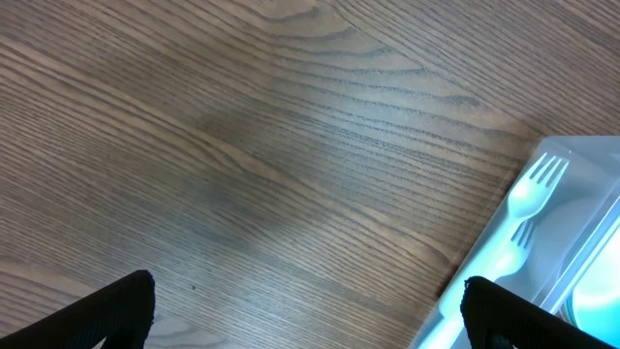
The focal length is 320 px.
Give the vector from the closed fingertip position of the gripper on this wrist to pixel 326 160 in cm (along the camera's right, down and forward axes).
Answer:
(1.4, -4.6, 15.9)

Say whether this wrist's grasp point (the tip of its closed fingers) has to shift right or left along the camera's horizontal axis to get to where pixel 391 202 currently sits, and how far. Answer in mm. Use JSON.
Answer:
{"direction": "right", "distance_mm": 69}

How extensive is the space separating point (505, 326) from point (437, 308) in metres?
0.24

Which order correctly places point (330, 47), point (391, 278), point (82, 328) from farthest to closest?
point (391, 278)
point (330, 47)
point (82, 328)

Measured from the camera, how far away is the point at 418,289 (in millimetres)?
283

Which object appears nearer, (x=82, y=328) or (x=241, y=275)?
(x=82, y=328)

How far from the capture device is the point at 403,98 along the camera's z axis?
0.817 ft

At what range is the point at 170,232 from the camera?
257 millimetres

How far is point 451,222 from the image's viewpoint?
10.73 inches

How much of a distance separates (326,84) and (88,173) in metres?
0.20

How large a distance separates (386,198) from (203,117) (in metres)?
0.16

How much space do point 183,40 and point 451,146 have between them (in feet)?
0.74

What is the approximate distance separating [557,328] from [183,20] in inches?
10.25

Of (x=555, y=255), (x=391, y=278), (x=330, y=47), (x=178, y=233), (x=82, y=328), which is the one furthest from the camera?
(x=391, y=278)

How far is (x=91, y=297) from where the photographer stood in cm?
7.4

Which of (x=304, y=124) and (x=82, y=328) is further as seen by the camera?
(x=304, y=124)

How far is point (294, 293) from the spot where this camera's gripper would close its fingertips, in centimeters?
19.4

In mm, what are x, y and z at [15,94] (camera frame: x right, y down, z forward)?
(-217, -59, 229)

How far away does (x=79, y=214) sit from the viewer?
24.9 centimetres

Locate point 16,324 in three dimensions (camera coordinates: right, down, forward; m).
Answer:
(-0.248, 0.125, 0.264)

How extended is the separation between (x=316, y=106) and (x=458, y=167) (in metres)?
0.13

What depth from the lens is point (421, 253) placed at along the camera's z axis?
276 mm

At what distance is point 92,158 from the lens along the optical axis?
0.792 feet

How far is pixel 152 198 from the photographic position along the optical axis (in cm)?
25.1

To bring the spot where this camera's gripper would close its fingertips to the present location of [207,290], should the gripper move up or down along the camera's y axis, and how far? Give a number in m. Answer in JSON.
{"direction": "down", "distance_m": 0.065}

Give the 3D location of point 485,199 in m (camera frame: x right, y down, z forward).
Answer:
(0.151, 0.020, 0.271)
